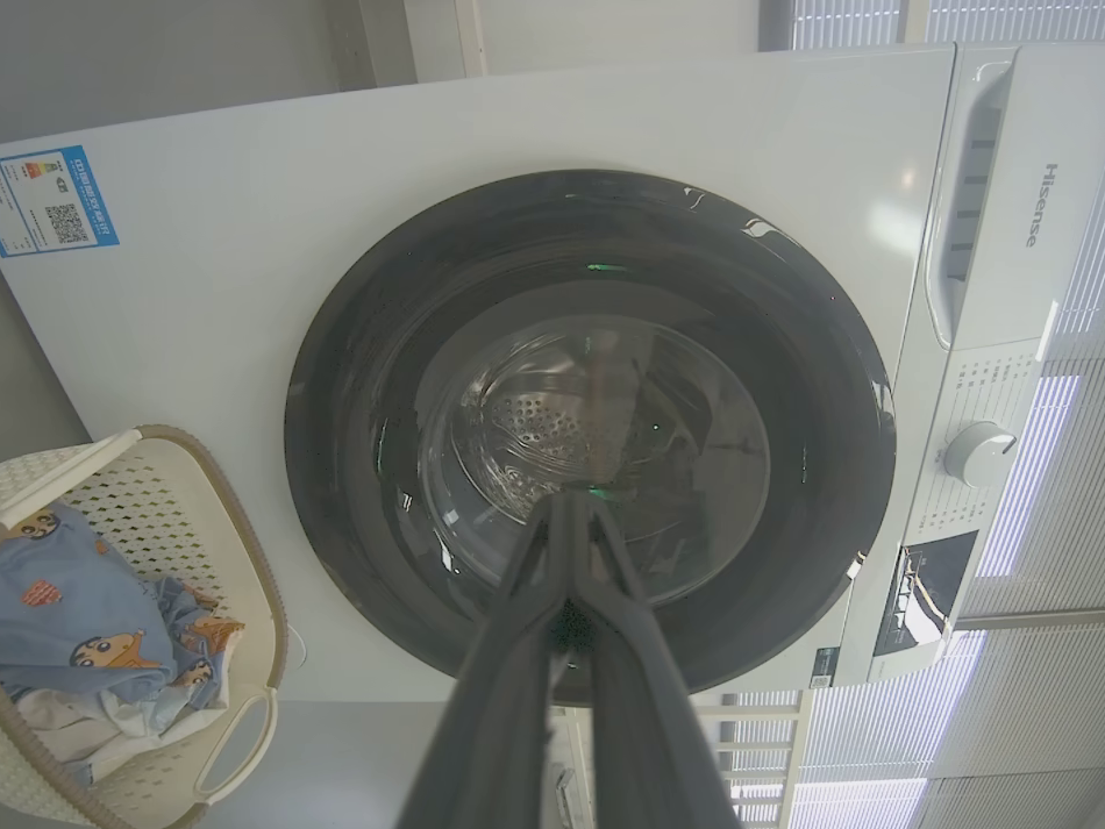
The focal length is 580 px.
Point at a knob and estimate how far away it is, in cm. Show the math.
Position in the image: (978, 455)
Endpoints: (965, 484), (995, 424)
Apparent span = √((995 - 965)² + (484 - 424)²) = 67 px
Physical span ≈ 5.2 cm
Distance = focal length × physical span / apparent span = 580 × 5.2 / 67 = 45.0 cm
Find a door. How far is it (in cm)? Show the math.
Position in the image: (363, 336)
Endpoints: (286, 407), (896, 444)
Apparent span = √((896 - 286)² + (444 - 407)²) = 611 px
Physical span ≈ 44.4 cm
Distance = focal length × physical span / apparent span = 580 × 44.4 / 611 = 42.1 cm
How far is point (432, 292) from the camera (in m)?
0.38
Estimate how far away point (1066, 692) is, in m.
1.91
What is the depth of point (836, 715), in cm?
196.1
